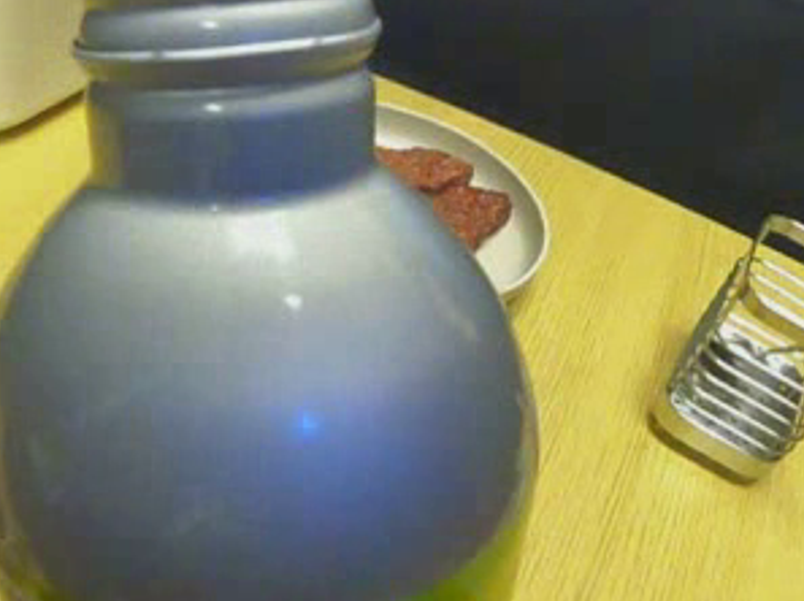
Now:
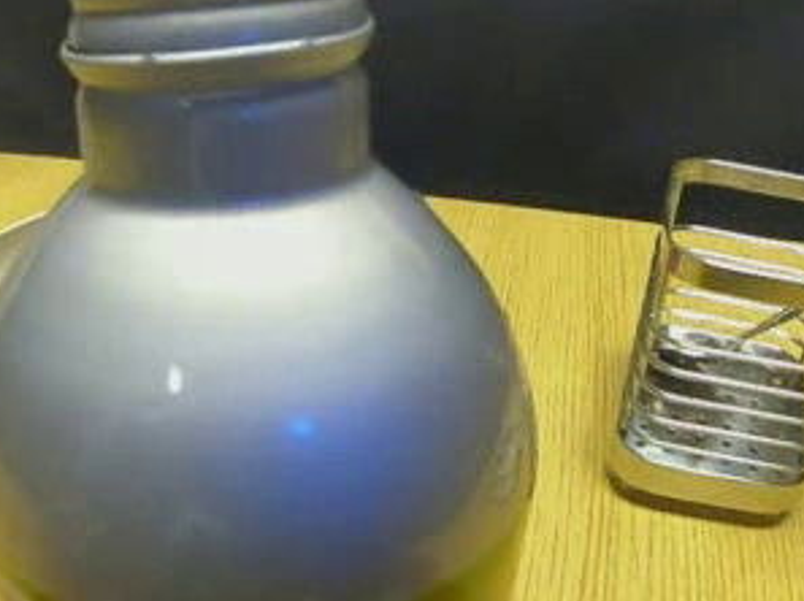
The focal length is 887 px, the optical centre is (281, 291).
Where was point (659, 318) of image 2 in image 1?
[719, 314]
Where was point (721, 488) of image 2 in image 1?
[720, 448]
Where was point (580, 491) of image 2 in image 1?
[626, 423]
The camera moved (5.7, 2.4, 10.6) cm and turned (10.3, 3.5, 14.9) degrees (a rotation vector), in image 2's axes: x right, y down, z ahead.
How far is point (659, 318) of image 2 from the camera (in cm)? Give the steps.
Same point in image 1: (719, 314)
Lens distortion: too large to triangulate
Depth ~ 25.9 cm
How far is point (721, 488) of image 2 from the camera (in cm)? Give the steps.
Same point in image 1: (720, 448)
Lens distortion: too large to triangulate
Depth ~ 23.9 cm
